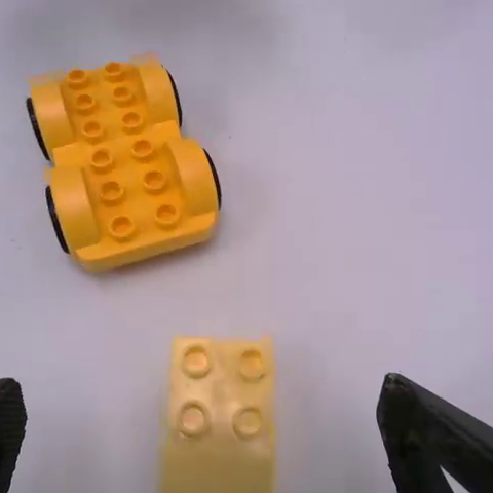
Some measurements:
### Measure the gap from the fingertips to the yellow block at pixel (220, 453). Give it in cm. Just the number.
2.4

